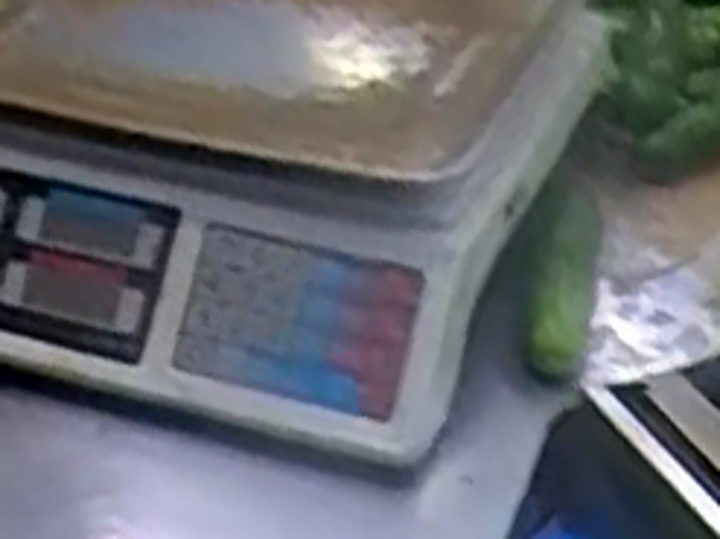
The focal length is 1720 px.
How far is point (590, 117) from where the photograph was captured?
39.46 inches

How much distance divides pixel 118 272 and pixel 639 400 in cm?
38.1

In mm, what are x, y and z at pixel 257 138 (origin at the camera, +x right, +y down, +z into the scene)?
(-50, -65, 847)

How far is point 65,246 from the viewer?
33.79 inches

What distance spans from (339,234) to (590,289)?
0.531 feet

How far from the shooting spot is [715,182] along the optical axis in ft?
3.21

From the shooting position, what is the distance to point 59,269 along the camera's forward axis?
870 millimetres

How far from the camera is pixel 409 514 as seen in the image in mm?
792

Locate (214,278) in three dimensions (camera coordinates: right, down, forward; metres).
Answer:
(-0.070, 0.004, 0.830)

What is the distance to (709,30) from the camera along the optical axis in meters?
1.08

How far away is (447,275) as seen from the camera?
80.0 cm

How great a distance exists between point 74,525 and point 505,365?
0.23 metres

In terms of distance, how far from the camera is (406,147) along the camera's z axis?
893mm

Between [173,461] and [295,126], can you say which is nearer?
[173,461]

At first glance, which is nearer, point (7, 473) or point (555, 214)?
point (7, 473)

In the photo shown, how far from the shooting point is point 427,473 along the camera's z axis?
31.35 inches

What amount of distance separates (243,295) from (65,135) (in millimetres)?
125

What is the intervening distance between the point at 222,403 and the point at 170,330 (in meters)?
0.05

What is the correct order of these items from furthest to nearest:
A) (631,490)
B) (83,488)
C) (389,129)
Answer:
(389,129)
(83,488)
(631,490)

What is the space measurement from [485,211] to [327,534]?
0.18m

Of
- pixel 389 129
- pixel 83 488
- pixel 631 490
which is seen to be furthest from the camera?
pixel 389 129

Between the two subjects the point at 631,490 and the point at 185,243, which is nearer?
the point at 631,490

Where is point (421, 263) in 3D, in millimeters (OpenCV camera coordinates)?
(28, -3, 795)
